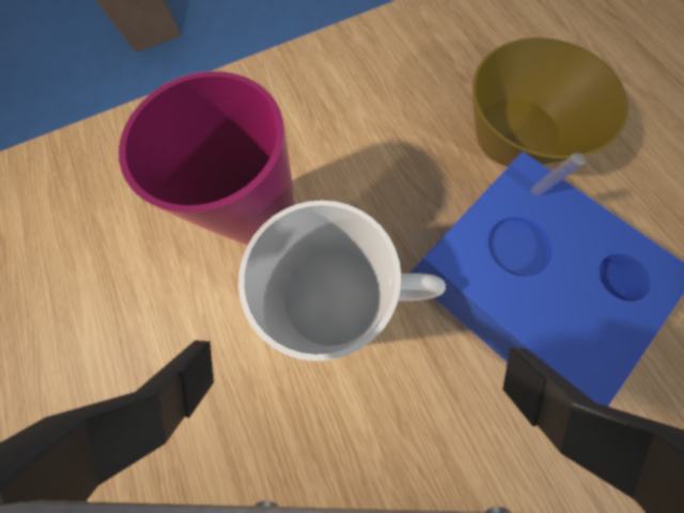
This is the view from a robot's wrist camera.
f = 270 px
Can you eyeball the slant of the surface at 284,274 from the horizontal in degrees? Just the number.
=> 89
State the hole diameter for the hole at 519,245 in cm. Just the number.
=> 4.5
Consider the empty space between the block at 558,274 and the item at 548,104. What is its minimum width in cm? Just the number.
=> 0.5
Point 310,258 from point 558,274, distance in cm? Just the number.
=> 19.1
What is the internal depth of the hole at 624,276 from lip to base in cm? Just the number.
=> 1.6
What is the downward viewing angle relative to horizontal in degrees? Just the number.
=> 74
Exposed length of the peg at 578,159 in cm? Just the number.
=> 3.9
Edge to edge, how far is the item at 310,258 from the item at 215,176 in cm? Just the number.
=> 1.0
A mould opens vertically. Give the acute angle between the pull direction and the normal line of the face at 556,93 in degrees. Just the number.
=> 63
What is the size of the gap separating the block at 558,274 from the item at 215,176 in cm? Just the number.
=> 10.6
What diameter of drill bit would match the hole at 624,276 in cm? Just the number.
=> 3.3
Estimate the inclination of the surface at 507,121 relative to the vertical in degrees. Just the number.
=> 90
